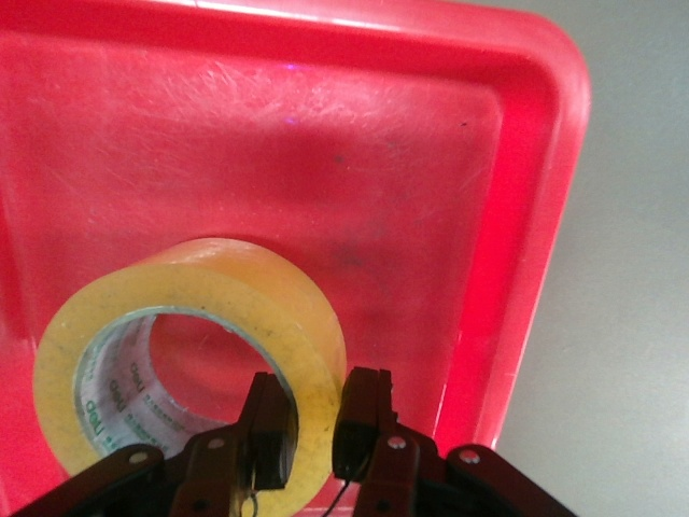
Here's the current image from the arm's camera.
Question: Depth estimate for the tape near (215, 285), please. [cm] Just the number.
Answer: 12.4

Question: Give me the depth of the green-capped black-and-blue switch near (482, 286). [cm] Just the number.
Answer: no green-capped black-and-blue switch in this image

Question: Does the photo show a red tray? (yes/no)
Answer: yes

